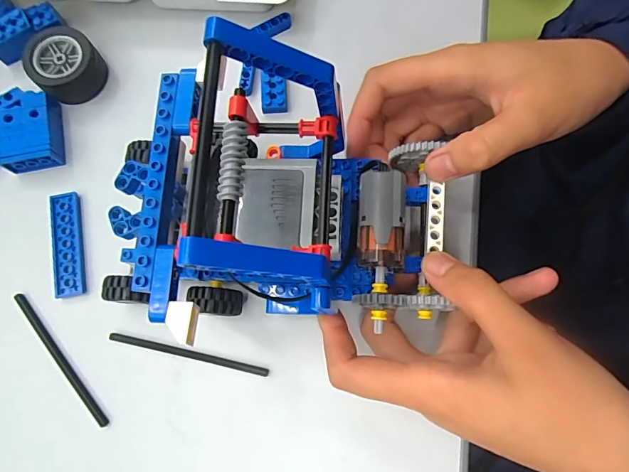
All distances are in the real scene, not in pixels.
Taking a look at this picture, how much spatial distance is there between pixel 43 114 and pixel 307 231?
191 mm

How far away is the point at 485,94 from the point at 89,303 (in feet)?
0.81

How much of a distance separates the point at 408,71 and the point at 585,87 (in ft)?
0.28

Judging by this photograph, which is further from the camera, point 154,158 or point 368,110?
point 368,110

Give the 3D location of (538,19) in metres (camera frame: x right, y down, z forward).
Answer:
(0.345, -0.334, 0.639)

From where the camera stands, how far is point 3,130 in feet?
0.84

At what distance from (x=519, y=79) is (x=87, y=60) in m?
0.25

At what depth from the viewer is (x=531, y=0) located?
2.035ft

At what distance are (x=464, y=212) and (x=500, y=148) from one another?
0.07 m

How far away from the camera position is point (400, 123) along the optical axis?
249 millimetres

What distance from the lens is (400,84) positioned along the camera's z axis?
0.701 ft

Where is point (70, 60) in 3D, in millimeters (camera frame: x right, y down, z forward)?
(-154, -111, 262)

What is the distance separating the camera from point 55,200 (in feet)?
0.84

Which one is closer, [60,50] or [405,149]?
[405,149]

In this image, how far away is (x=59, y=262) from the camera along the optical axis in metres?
0.25

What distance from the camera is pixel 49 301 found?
0.24 meters

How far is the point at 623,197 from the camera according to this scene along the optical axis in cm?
24.6

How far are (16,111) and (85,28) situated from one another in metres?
0.08

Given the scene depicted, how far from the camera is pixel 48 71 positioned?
0.856ft

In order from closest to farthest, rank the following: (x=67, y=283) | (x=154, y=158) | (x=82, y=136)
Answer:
1. (x=154, y=158)
2. (x=67, y=283)
3. (x=82, y=136)

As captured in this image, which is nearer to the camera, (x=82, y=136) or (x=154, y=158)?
(x=154, y=158)

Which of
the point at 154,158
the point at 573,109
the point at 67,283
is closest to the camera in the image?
the point at 154,158

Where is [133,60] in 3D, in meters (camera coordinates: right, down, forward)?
(-0.124, -0.120, 0.283)
